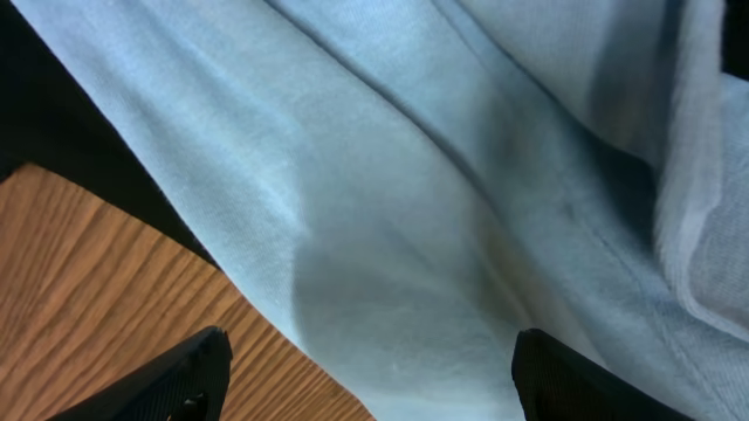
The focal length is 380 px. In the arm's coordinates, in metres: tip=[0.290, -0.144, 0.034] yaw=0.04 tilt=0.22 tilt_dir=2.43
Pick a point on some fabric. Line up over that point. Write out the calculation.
Fabric: at (370, 139)
Going straight down, the gripper lands at: (388, 282)
Error right in the image ≈ -0.006 m
Error up in the image ≈ 0.047 m
Image right, in the arm's axes = (cos(yaw), sin(yaw)) = (cos(0.04), sin(0.04)) = (0.999, 0.040)
Image up, in the arm's axes = (-sin(yaw), cos(yaw)) = (-0.040, 0.999)
Move = error right * image right + error up * image up = -0.006 * (0.999, 0.040) + 0.047 * (-0.040, 0.999) = (-0.008, 0.047) m
Target = tip + move = (0.290, -0.144) + (-0.008, 0.047) = (0.282, -0.097) m
Length of the move = sqrt((-0.008)^2 + 0.047^2) = 0.048 m
Lined up to begin with (within 0.02 m)? 0.048 >= 0.02, so no
